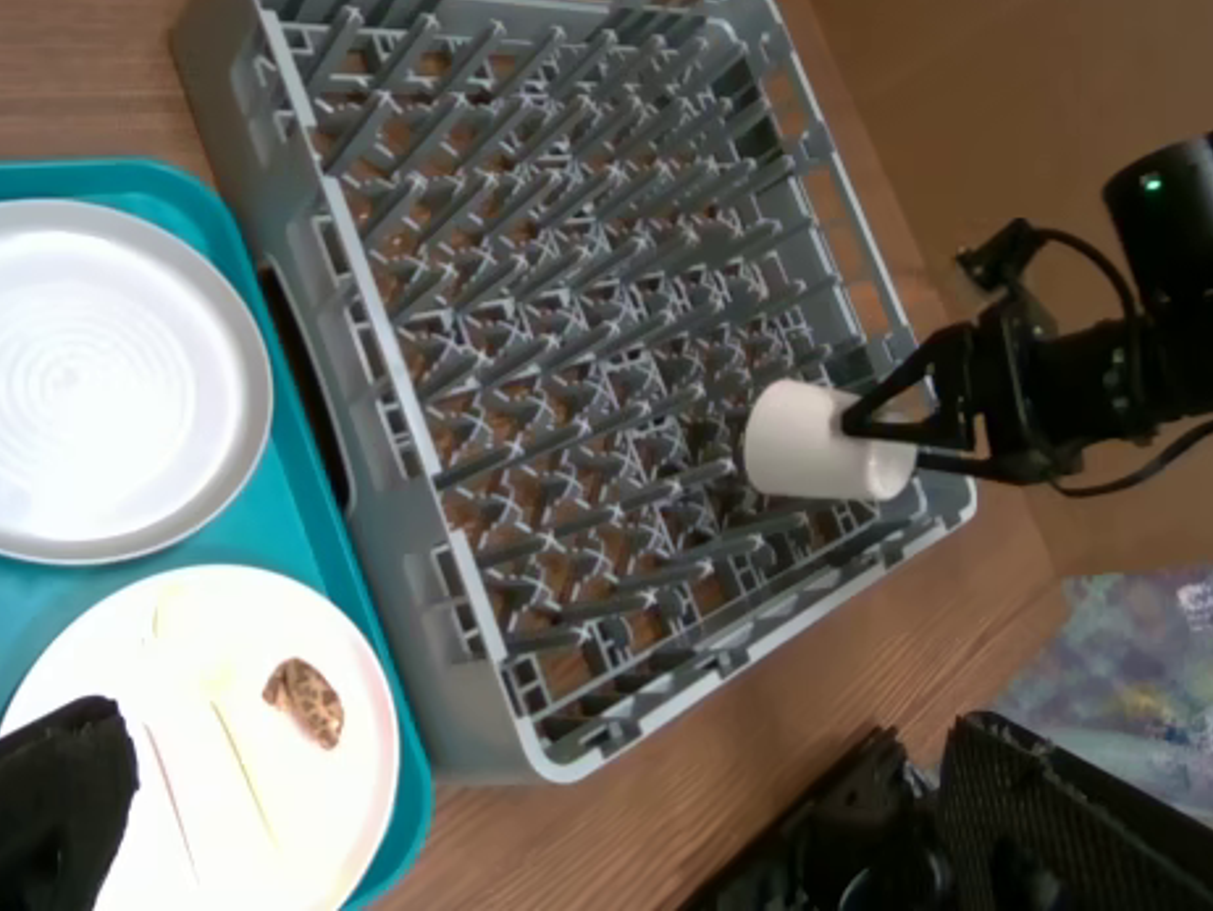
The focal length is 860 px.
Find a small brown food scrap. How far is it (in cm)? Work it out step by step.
Position in the image: (300, 691)
Edges: (274, 670), (340, 726)
Apparent size = √((340 - 274)² + (726 - 670)²) = 87 px
Actual size ≈ 4.5 cm
Depth = focal length · actual size / apparent size = 860 · 4.5 / 87 = 44.5 cm
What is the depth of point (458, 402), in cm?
54.5
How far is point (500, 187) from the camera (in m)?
0.611
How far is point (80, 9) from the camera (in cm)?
48.8
